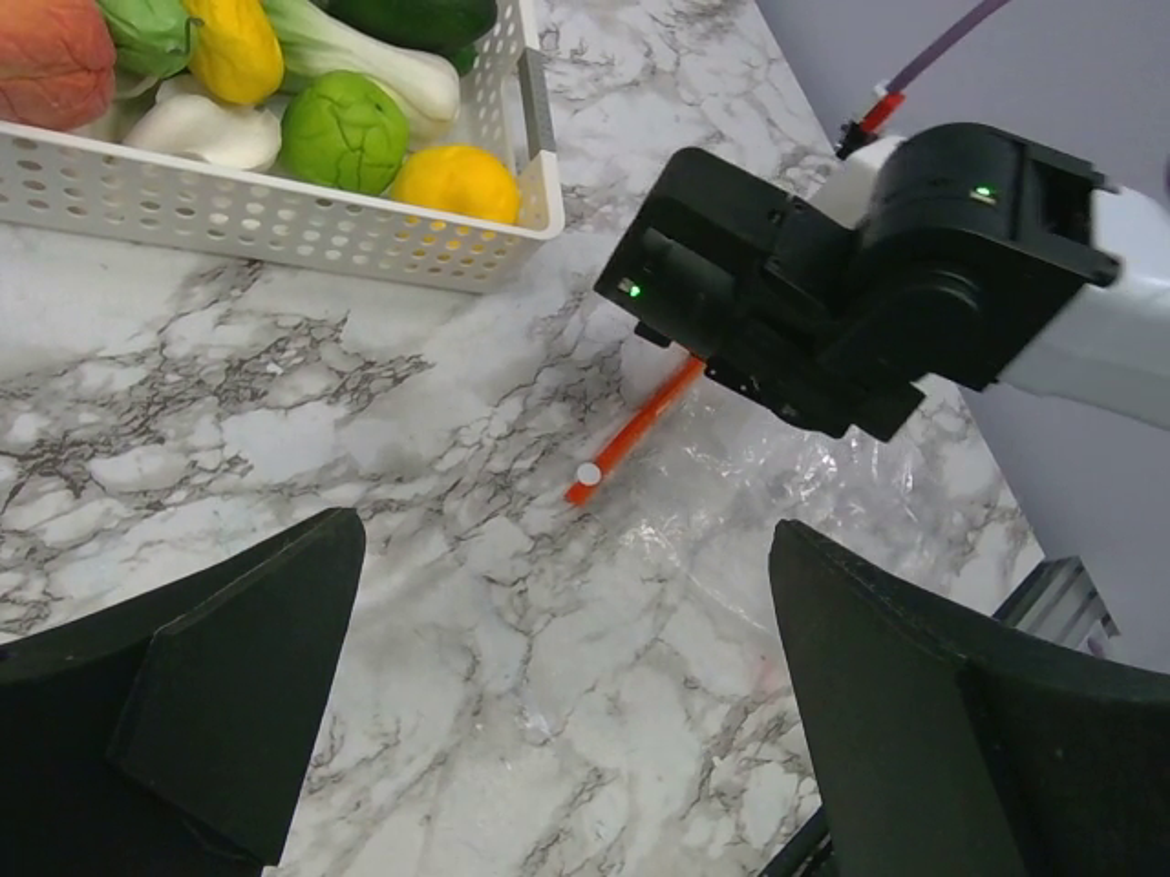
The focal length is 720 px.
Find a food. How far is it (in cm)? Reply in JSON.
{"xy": [465, 181], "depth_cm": 40.8}
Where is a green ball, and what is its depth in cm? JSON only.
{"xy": [342, 128], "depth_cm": 38.2}
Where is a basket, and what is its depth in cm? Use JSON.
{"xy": [75, 183], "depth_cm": 31.8}
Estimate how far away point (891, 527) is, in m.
0.626
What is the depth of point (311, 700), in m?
0.124
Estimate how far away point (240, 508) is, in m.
0.358
